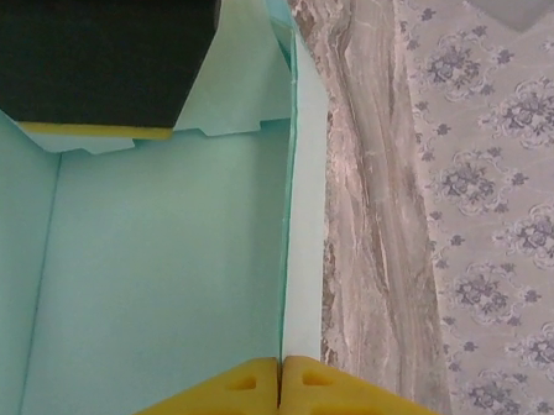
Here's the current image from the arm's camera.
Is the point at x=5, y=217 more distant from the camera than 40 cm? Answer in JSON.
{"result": false}
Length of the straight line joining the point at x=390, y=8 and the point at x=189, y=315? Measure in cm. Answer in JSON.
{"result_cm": 38.3}
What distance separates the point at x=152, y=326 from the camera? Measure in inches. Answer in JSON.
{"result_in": 6.1}
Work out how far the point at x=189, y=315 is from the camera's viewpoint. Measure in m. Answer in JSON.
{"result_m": 0.152}
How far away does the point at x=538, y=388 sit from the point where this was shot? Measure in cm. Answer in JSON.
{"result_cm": 48.0}
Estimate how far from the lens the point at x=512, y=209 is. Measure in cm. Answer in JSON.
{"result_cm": 46.4}
